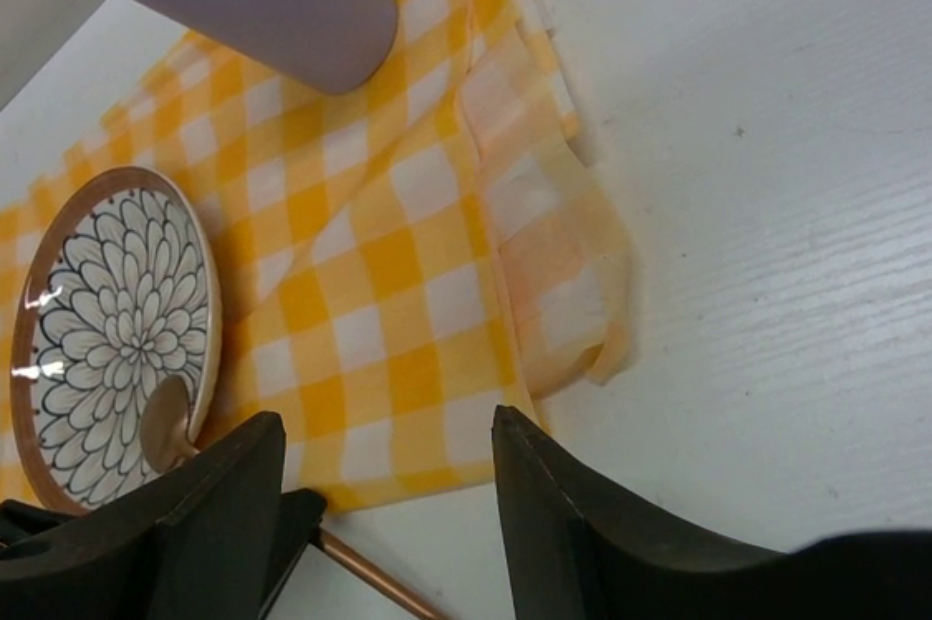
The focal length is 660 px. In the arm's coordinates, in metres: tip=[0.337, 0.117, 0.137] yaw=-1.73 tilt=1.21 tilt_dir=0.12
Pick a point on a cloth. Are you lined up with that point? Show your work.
Cloth: at (419, 250)
Where the gripper would land if it went straight down: (583, 449)
Gap right in the image ≈ -0.054 m
Gap up in the image ≈ 0.083 m
Image right, in the arm's axes = (cos(yaw), sin(yaw)) = (cos(-1.73), sin(-1.73)) = (-0.159, -0.987)
Image up, in the arm's axes = (-sin(yaw), cos(yaw)) = (0.987, -0.159)
Move = gap right · image right + gap up · image up = -0.054 · (-0.159, -0.987) + 0.083 · (0.987, -0.159) = (0.091, 0.040) m
Target = tip + move = (0.337, 0.117) + (0.091, 0.040) = (0.428, 0.157) m
Length of the move = √(0.091² + 0.040²) = 0.099 m
Lined up (within 0.02 m)? 0.099 ≥ 0.02, so no
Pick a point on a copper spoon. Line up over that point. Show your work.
Copper spoon: at (163, 437)
Where the gripper would land if it went straight down: (583, 449)
Gap right in the image ≈ -0.195 m
Gap up in the image ≈ 0.014 m
Image right, in the arm's axes = (cos(yaw), sin(yaw)) = (cos(-1.73), sin(-1.73)) = (-0.159, -0.987)
Image up, in the arm's axes = (-sin(yaw), cos(yaw)) = (0.987, -0.159)
Move = gap right · image right + gap up · image up = -0.195 · (-0.159, -0.987) + 0.014 · (0.987, -0.159) = (0.045, 0.190) m
Target = tip + move = (0.337, 0.117) + (0.045, 0.190) = (0.382, 0.307) m
Length of the move = √(0.045² + 0.190²) = 0.195 m
Lined up before moving (within 0.02 m)? 0.195 ≥ 0.02, so no
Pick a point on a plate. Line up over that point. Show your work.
Plate: at (118, 313)
Where the gripper would land if it went straight down: (583, 449)
Gap right in the image ≈ -0.286 m
Gap up in the image ≈ 0.099 m
Image right, in the arm's axes = (cos(yaw), sin(yaw)) = (cos(-1.73), sin(-1.73)) = (-0.159, -0.987)
Image up, in the arm's axes = (-sin(yaw), cos(yaw)) = (0.987, -0.159)
Move = gap right · image right + gap up · image up = -0.286 · (-0.159, -0.987) + 0.099 · (0.987, -0.159) = (0.143, 0.267) m
Target = tip + move = (0.337, 0.117) + (0.143, 0.267) = (0.480, 0.384) m
Length of the move = √(0.143² + 0.267²) = 0.303 m
Lined up before moving (within 0.02 m)? 0.303 ≥ 0.02, so no
